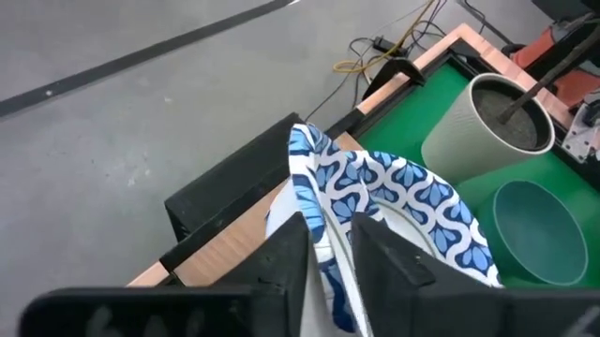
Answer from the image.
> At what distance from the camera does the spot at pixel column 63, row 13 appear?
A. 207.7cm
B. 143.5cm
B
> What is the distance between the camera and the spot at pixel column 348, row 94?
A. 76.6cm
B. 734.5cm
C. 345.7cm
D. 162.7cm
D
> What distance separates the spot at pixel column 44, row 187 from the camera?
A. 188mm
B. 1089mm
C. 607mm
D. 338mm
B
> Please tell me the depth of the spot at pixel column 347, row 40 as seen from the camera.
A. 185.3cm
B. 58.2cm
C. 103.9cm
A
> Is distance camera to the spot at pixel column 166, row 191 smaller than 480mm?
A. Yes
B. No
B
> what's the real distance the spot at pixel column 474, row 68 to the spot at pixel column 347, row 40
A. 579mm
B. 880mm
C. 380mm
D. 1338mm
D
